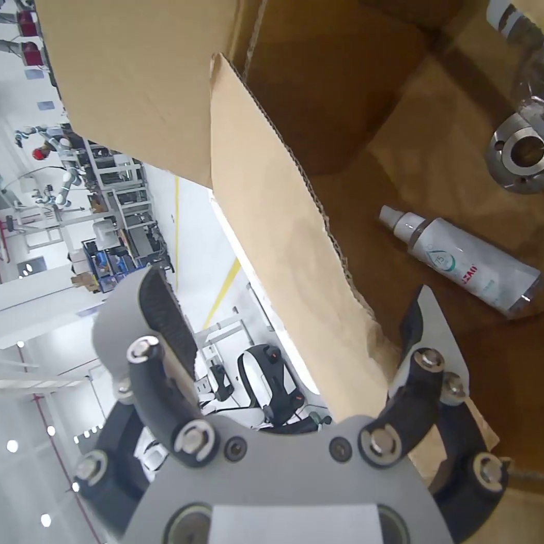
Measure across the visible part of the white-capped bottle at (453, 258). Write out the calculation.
True size ~ 3.8 cm
Opposite edges: (444, 276), (467, 233)
Size in pixels = sqrt((467 - 444)**2 + (276 - 233)**2) = 49 px
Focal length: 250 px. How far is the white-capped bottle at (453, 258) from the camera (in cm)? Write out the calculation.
Distance = focal length * true size / size in pixels = 250 * 3.8 / 49 = 19.4 cm
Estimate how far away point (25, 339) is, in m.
5.12
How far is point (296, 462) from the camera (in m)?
0.06
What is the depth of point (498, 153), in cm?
17.1
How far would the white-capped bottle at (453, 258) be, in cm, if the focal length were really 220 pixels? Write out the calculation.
Distance = focal length * true size / size in pixels = 220 * 3.8 / 49 = 17.1 cm
